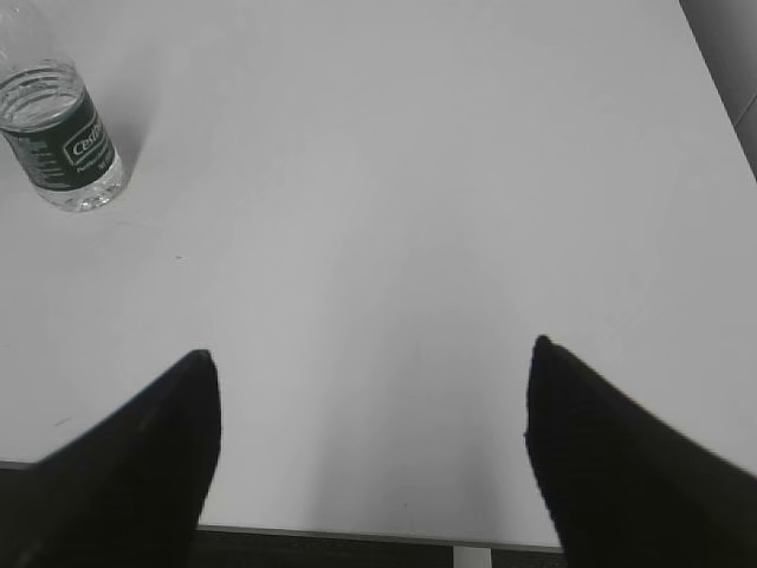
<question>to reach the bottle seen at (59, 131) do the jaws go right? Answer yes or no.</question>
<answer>No</answer>
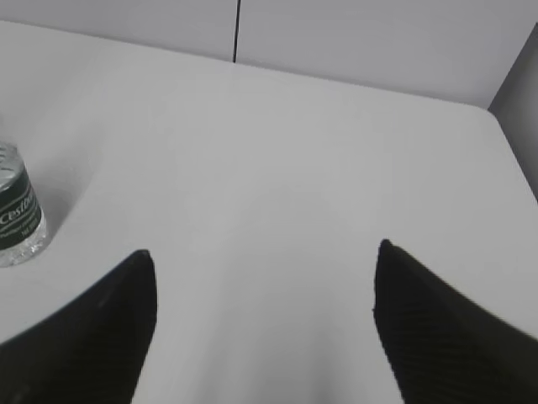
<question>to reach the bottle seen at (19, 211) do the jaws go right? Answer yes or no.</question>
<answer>No</answer>
